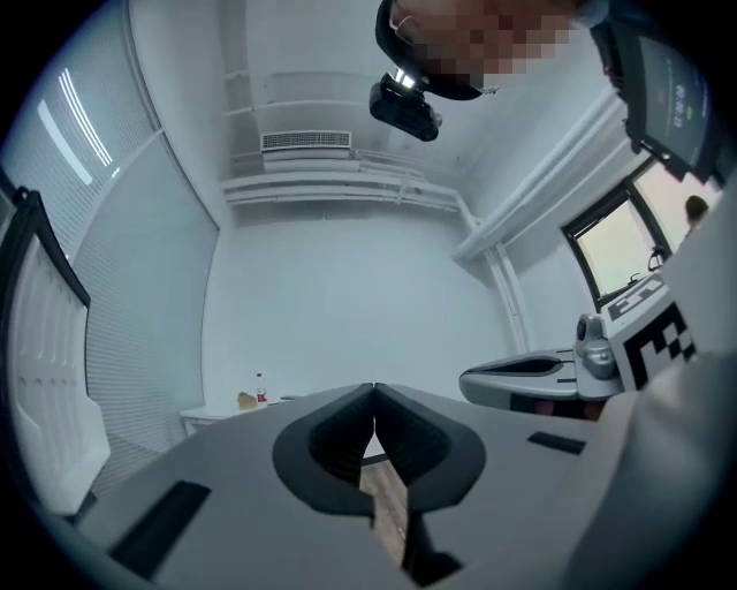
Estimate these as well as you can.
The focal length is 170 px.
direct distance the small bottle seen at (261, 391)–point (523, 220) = 300 centimeters.
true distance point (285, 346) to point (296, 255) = 92 centimeters.
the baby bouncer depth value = Not in frame.
